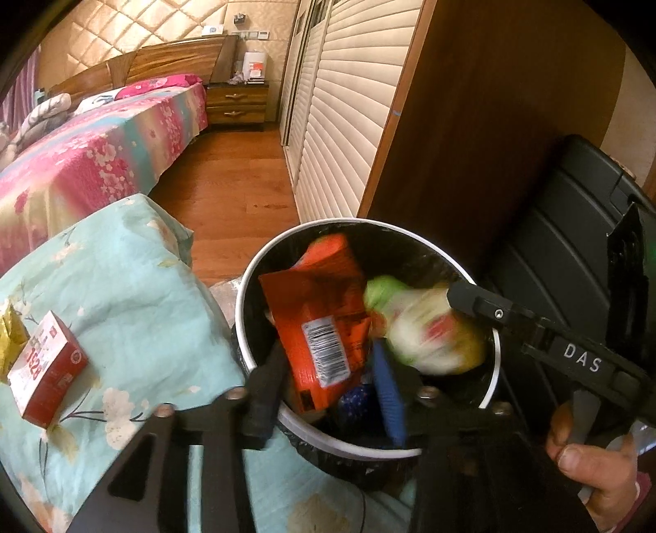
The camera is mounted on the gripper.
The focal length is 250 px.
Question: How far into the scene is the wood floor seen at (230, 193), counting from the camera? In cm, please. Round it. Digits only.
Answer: 109

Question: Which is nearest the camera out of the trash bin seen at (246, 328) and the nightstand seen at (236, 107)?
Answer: trash bin

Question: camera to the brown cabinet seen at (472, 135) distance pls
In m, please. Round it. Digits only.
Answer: 0.28

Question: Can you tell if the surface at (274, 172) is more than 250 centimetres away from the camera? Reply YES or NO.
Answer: NO

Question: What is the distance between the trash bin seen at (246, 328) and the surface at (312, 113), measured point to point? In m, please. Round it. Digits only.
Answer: 0.94

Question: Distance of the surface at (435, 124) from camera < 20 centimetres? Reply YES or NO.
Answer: NO

